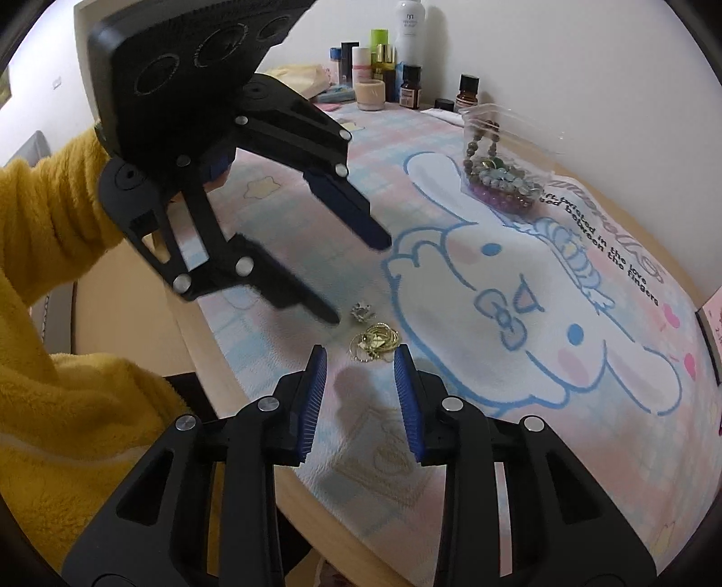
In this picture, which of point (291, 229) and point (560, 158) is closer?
point (291, 229)

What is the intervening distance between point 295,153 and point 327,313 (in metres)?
0.09

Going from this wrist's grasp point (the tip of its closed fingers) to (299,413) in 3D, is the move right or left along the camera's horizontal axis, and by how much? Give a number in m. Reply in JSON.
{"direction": "left", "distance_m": 0.019}

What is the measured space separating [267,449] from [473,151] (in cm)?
24.5

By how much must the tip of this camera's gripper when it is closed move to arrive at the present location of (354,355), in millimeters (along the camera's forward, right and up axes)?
(13, -4, 1)

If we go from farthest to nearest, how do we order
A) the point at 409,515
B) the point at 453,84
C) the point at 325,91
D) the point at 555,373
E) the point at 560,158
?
1. the point at 325,91
2. the point at 453,84
3. the point at 560,158
4. the point at 555,373
5. the point at 409,515

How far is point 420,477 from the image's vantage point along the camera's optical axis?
0.10 meters

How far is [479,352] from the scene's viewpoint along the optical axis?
0.14m

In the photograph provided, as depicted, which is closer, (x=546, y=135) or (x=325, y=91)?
(x=546, y=135)

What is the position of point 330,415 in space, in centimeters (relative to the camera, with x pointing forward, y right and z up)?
(12.2, -1.4, -6.1)

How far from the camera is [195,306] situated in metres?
0.16

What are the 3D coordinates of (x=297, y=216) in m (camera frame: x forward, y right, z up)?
(0.213, -0.049, 0.056)

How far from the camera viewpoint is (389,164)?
26.2cm

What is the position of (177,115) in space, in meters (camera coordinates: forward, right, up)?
(0.082, -0.077, 0.072)

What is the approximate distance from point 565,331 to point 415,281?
0.11 metres

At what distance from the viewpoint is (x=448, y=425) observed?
7.2 centimetres

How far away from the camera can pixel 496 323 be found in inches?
5.78

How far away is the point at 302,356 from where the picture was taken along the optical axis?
0.14m

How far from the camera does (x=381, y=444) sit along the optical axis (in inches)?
4.42

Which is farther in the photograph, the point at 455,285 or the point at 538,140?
the point at 538,140

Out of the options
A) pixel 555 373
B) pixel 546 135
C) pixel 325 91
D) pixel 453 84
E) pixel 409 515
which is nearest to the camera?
pixel 409 515

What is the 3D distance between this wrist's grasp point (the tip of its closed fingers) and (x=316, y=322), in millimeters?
40

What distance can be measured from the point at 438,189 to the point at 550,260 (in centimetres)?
11.7

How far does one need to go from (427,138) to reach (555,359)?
0.953ft

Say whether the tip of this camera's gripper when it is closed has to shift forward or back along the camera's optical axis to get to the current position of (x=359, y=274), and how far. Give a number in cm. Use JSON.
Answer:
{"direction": "forward", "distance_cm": 4.7}

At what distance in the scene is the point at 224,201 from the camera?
231 millimetres

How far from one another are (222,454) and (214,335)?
4.00 inches
